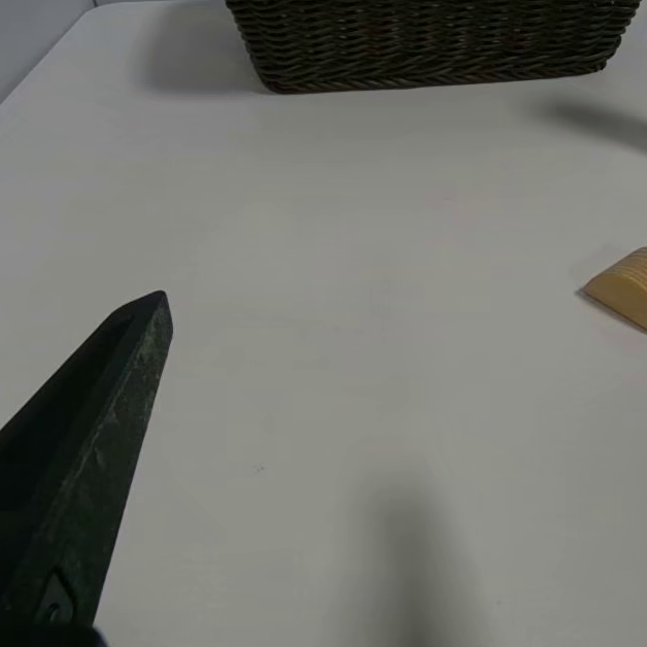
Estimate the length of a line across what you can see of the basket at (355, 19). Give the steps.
True span ≈ 23.6 cm
Edges: (236, 21), (628, 21)
Span in pixels = 628 - 236 = 392 px
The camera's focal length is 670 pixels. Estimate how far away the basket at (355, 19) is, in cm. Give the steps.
Depth = focal length * true span / span in pixels = 670 * 23.6 / 392 = 40.3 cm
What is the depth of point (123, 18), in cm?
55.5
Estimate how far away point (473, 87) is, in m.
0.424
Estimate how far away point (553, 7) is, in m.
0.389
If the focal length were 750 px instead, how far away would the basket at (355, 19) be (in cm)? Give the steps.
Depth = focal length * true span / span in pixels = 750 * 23.6 / 392 = 45.2 cm
